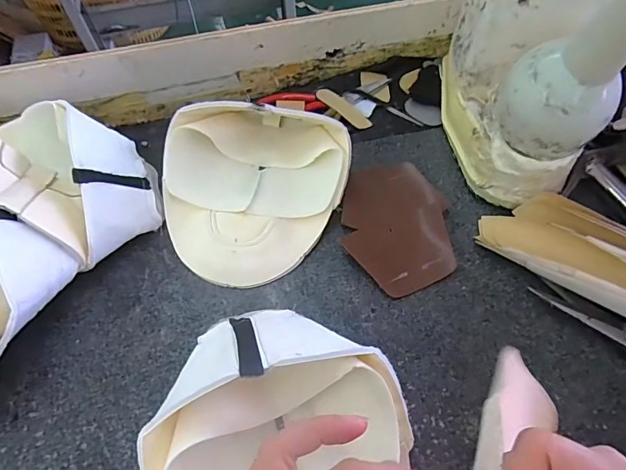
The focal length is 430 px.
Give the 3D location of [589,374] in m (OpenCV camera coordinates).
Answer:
(0.224, 0.113, 0.344)

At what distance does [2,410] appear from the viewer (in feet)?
1.101

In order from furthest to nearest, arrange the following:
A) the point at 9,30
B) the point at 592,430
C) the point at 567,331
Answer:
the point at 9,30 → the point at 567,331 → the point at 592,430

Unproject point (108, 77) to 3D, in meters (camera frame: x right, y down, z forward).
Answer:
(-0.223, -0.171, 0.486)

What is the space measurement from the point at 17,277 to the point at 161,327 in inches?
4.41

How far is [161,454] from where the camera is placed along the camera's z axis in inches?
10.49

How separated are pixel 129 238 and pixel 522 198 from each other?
37.1cm

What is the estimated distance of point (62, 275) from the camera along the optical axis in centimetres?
36.3

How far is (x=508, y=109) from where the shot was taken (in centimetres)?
36.8

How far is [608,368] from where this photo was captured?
0.346 metres

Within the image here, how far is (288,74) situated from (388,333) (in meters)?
0.349

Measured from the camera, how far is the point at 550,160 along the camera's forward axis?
1.245 feet

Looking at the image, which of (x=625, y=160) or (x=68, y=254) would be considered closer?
(x=68, y=254)

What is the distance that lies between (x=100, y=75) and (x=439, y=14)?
0.402m

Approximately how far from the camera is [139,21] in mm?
1720

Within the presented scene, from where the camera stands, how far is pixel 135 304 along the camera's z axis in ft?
1.257

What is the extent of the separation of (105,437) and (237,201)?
22.9cm

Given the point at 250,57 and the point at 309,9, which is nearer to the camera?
the point at 250,57

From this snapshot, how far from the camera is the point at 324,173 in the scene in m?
0.427

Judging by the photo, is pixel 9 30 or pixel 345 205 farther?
pixel 9 30

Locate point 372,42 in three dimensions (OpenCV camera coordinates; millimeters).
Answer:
(74, -237, 544)

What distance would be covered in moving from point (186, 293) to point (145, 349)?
0.057 m

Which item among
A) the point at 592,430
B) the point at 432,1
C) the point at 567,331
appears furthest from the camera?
the point at 432,1
